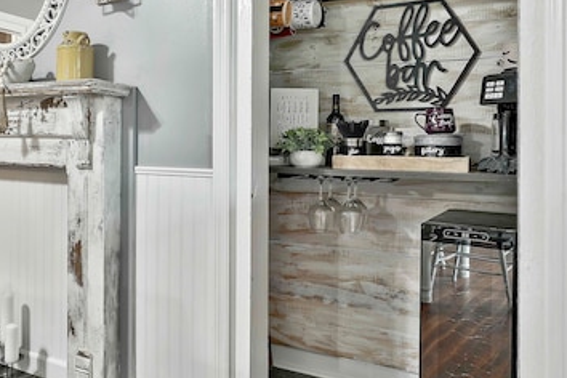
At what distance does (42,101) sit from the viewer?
1905mm

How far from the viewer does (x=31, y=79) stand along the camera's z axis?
6.85 ft

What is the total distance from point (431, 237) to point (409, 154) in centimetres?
39

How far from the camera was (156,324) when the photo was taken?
6.49ft

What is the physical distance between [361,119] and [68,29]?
1358 millimetres

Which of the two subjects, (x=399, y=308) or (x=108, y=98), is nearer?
(x=108, y=98)

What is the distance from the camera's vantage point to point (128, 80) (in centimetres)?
194

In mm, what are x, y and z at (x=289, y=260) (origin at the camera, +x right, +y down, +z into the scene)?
(14, 345, 2642)

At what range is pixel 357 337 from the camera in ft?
8.27

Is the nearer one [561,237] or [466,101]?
[561,237]

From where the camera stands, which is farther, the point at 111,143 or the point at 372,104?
the point at 372,104

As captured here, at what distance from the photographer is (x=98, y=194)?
1.87 metres

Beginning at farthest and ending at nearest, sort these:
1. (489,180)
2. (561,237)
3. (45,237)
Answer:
(45,237), (489,180), (561,237)

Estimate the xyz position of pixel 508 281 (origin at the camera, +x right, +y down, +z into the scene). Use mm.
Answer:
(644, 262, 1684)

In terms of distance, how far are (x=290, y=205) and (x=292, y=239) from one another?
17 cm

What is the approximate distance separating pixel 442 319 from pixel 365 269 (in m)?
0.70

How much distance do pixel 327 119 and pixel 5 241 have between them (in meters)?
1.60

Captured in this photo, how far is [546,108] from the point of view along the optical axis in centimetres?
146

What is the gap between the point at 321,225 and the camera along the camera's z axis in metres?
2.28

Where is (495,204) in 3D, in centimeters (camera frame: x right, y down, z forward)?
(83, 5, 226)

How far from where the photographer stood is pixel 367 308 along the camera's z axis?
250cm

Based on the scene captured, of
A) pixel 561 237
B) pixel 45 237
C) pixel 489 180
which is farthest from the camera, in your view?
pixel 45 237

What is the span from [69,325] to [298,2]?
1.63 metres
